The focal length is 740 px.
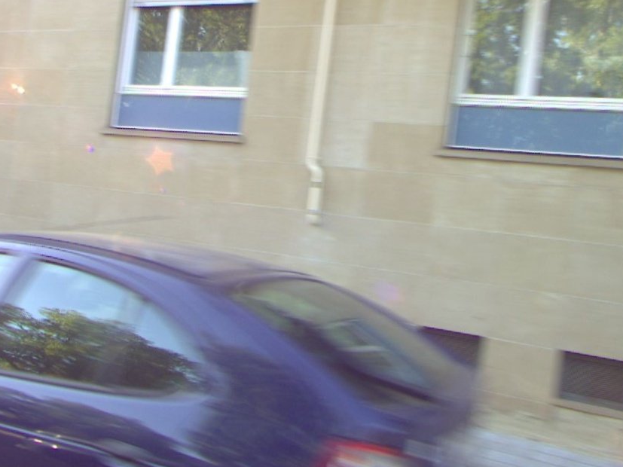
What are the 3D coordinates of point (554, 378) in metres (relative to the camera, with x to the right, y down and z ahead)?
(2.04, 1.19, 6.54)

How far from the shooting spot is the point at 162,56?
8639mm

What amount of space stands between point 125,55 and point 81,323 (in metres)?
5.12

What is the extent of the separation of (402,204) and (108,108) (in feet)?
12.2

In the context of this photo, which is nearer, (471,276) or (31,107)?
(471,276)

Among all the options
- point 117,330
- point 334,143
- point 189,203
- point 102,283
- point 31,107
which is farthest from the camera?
point 31,107

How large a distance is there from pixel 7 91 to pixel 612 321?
7335mm

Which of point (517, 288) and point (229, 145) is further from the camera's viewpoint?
point (229, 145)

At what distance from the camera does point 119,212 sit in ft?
27.5

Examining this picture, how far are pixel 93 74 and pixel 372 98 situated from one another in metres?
3.49

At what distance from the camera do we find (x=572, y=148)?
673cm

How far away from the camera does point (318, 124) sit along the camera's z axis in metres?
7.43

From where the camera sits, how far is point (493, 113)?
22.9 feet

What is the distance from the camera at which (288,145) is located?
7615 mm

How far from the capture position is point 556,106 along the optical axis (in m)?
6.83

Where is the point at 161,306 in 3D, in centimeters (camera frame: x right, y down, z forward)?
(-51, 24, 246)

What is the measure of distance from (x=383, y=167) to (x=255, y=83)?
165cm

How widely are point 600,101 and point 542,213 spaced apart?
1.08 meters

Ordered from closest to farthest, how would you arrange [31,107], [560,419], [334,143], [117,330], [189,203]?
[117,330], [560,419], [334,143], [189,203], [31,107]

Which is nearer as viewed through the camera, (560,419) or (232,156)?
(560,419)

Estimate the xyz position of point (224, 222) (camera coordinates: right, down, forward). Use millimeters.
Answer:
(-938, -113, 7844)

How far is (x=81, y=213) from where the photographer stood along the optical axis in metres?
8.59

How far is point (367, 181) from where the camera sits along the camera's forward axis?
7281 millimetres
